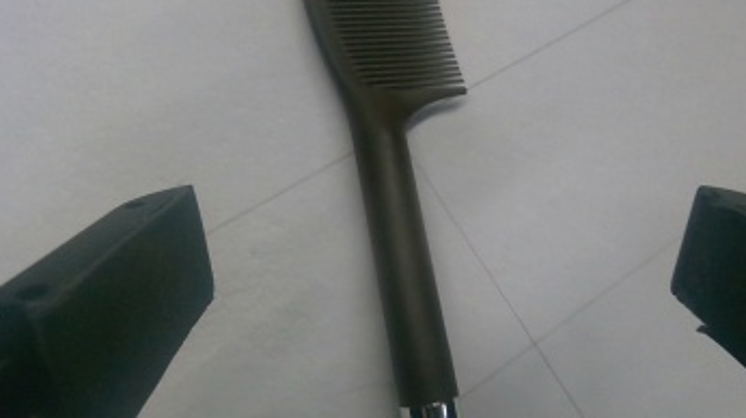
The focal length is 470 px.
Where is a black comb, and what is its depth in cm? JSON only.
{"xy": [378, 24], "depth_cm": 17.6}
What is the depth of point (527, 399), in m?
0.163
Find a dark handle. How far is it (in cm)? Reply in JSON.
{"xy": [419, 347], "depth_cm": 14.9}
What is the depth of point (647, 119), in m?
0.189
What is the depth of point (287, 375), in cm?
15.4
